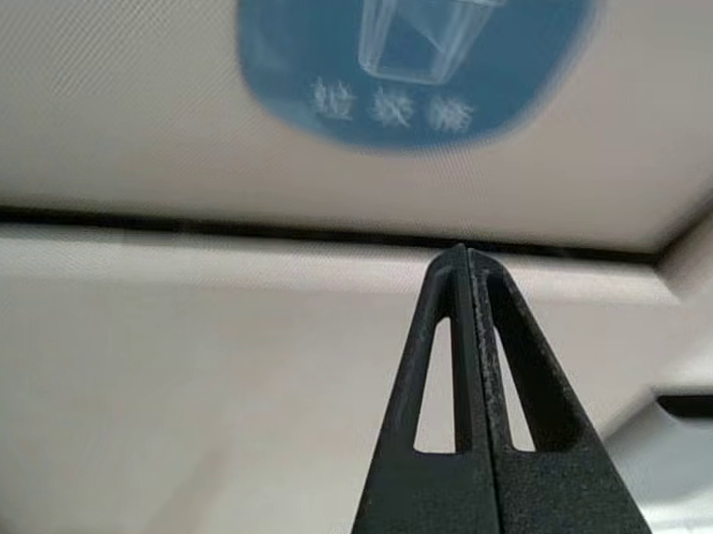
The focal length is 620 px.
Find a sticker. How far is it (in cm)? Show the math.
Position in the image: (406, 42)
Opposite edges: (238, 48), (573, 48)
Apparent size = 573 − 238 = 335 px
Real size ≈ 9.3 cm
Depth = focal length × real size ÷ apparent size = 620 × 9.3 ÷ 335 = 17.2 cm
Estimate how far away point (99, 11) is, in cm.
14.3
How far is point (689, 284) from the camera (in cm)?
29.4
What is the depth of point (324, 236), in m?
0.230
